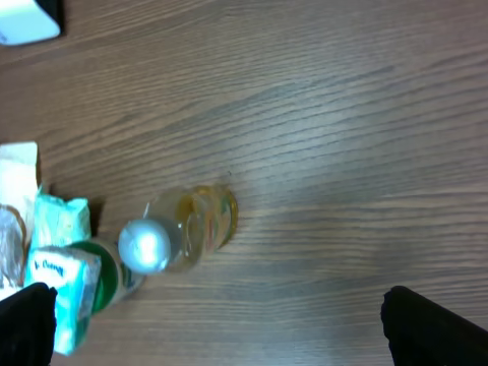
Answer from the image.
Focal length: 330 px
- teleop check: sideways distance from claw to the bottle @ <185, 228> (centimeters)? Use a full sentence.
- The left-right offset of the bottle @ <185, 228> with respect to the end effector is 2.6cm left.
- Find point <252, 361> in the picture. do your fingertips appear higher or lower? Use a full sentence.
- In the picture, the fingertips appear higher than point <252, 361>.
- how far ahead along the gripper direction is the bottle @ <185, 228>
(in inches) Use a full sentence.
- In the gripper's forward direction, the gap from the tips to the bottle @ <185, 228> measures 4.1in.
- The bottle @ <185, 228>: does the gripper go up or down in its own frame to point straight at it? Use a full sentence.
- For pointing at the bottle @ <185, 228>, the required vertical shift in the gripper's frame is down.
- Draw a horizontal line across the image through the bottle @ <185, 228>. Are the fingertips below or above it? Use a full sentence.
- The fingertips appear below the bottle @ <185, 228> in the image.
